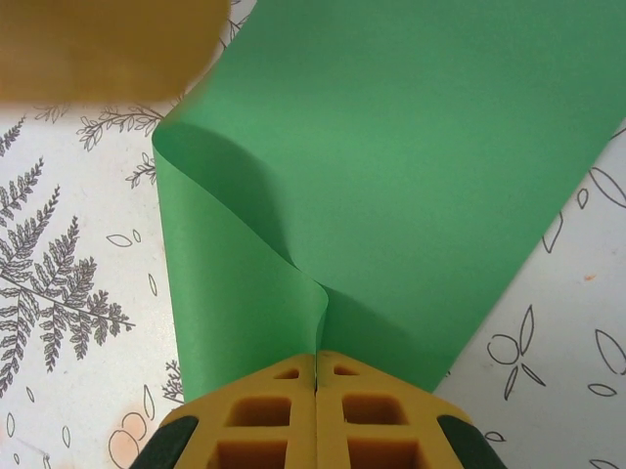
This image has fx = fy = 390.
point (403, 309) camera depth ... 9.2 cm.
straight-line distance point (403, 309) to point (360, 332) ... 1.2 cm.
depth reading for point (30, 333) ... 12.2 cm.
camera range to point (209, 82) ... 11.2 cm.
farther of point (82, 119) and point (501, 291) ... Point (82, 119).
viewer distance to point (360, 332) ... 9.4 cm.
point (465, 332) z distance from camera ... 8.9 cm.
